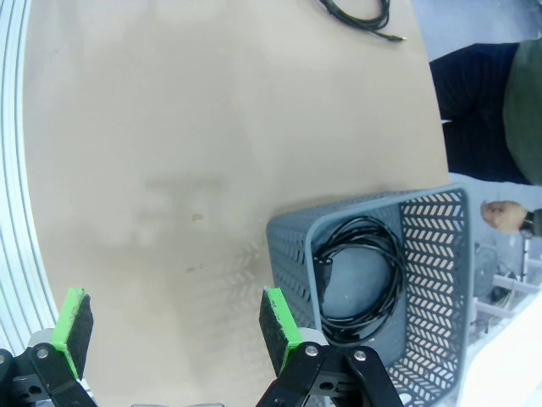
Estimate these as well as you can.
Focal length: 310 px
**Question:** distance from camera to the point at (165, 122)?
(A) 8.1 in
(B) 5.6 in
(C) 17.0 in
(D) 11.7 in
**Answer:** (D) 11.7 in

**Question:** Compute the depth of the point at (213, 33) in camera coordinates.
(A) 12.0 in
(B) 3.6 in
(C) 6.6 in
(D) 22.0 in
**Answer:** (A) 12.0 in

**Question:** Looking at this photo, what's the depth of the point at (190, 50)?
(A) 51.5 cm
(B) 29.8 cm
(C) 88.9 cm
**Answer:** (B) 29.8 cm

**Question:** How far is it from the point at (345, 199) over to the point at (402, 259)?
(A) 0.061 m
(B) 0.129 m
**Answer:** (B) 0.129 m

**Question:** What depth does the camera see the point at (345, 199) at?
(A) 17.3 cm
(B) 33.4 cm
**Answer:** (B) 33.4 cm

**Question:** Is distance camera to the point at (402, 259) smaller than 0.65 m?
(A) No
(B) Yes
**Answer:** (B) Yes

